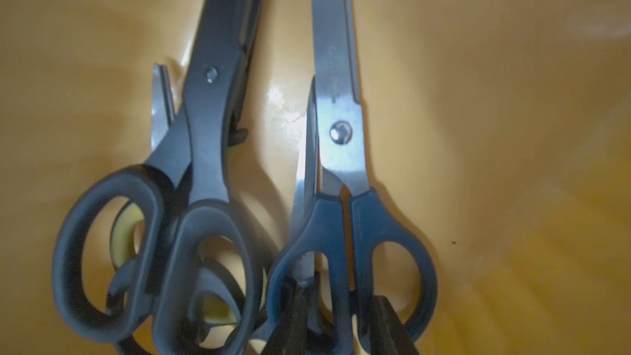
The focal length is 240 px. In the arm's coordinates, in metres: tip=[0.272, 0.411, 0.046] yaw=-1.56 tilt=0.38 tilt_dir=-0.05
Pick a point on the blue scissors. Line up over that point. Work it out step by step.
Blue scissors: at (335, 121)
Going straight down, the gripper lands at: (342, 301)
Gap right in the image ≈ -0.003 m
Gap up in the image ≈ 0.064 m
Image right, in the arm's axes = (cos(yaw), sin(yaw)) = (cos(-1.56), sin(-1.56)) = (0.011, -1.000)
Image up, in the arm's axes = (-sin(yaw), cos(yaw)) = (1.000, 0.011)
Move = gap right * image right + gap up * image up = -0.003 * (0.011, -1.000) + 0.064 * (1.000, 0.011) = (0.064, 0.004) m
Goal = tip + move = (0.272, 0.411) + (0.064, 0.004) = (0.336, 0.415) m
Distance to move = sqrt(0.064^2 + 0.004^2) = 0.064 m
Lined up before moving (within 0.02 m)? 0.064 >= 0.02, so no
